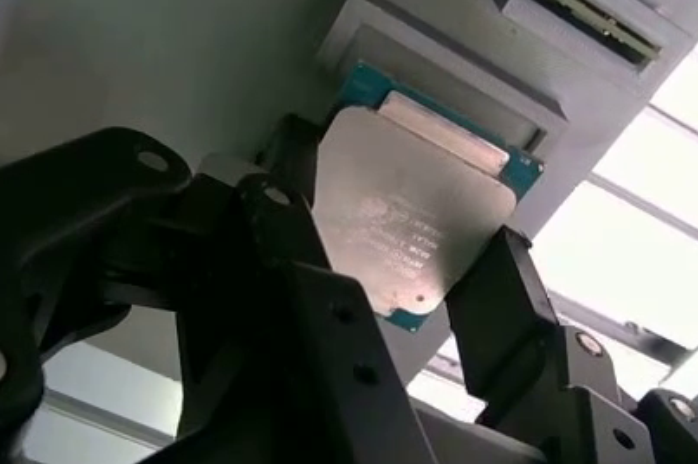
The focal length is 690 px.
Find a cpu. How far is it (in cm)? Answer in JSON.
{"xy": [414, 199], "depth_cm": 14.2}
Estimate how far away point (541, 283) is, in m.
0.137
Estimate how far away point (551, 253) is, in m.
0.195
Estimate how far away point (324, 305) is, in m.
0.086
